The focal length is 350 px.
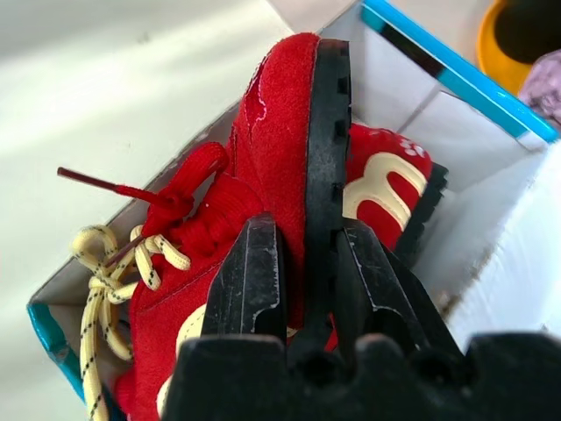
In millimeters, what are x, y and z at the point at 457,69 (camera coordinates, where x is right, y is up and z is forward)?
(92, 71, 177)

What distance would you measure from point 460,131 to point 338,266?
160 millimetres

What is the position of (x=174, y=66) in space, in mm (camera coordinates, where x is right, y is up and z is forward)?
(-78, 109, 266)

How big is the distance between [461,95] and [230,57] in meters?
0.172

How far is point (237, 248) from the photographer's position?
7.6 centimetres

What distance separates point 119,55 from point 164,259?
0.199 m

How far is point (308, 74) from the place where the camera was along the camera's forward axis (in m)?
0.093

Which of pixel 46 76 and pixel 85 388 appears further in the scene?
pixel 46 76

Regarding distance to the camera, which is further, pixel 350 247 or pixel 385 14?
pixel 385 14

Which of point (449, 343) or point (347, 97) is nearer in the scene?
point (449, 343)

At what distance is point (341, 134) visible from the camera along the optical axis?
3.49 inches

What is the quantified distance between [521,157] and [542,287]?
68mm

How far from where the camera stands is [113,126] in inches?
9.59

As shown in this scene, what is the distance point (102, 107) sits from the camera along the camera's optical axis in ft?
0.812

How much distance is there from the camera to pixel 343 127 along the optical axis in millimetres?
88

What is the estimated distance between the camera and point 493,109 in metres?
0.178

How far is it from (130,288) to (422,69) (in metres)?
0.183

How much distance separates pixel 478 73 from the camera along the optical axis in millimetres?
174

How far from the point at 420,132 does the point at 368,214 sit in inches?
3.76

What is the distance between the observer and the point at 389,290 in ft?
0.216

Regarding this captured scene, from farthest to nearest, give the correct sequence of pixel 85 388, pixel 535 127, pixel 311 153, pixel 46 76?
1. pixel 46 76
2. pixel 535 127
3. pixel 85 388
4. pixel 311 153

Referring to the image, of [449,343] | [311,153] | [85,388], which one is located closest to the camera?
[449,343]

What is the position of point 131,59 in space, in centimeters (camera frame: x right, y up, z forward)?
(-11.0, 11.4, 26.3)
